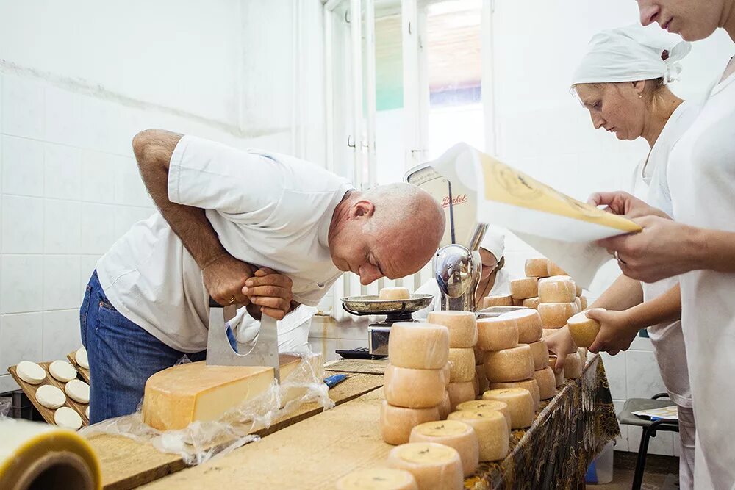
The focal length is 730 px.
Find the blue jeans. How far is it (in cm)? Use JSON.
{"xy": [119, 356], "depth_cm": 200.1}
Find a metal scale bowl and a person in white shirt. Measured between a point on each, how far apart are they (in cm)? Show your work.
Metal scale bowl: at (386, 310), depth ≈ 237.1 cm
Person in white shirt: at (233, 253), depth ≈ 191.9 cm
Gap in the image plane ≈ 45.5 cm
Depth gap = 237.1 − 191.9 = 45.2 cm
Distance = √(gap in the image plane² + depth gap²) = √(45.5² + 45.2²) = 64.1 cm
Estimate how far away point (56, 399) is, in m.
3.057
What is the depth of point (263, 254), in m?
1.906
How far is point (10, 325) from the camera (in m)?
3.301
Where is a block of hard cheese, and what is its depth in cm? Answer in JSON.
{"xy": [204, 391], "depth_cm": 156.3}
